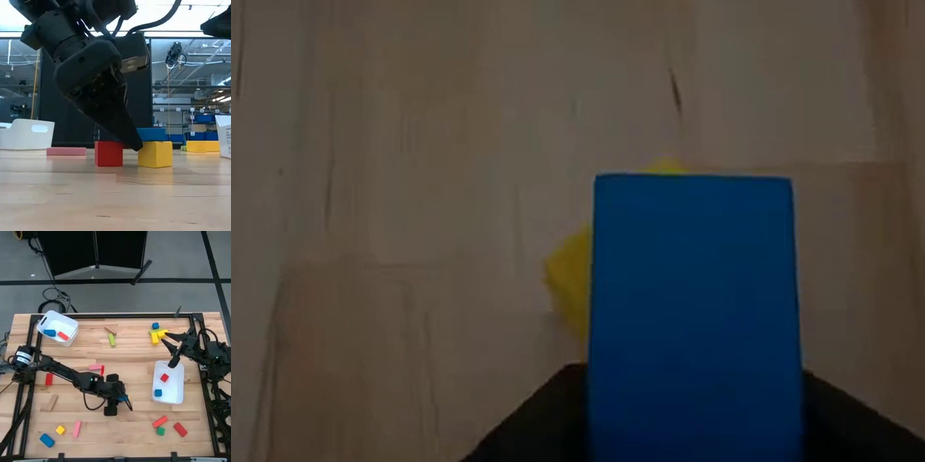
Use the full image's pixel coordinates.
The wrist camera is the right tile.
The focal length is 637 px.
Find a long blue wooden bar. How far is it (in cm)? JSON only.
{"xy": [694, 384], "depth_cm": 9.1}
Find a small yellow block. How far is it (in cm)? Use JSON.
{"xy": [569, 270], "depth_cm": 12.9}
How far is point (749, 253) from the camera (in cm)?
9.5
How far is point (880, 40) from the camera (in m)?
0.16
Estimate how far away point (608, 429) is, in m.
0.09
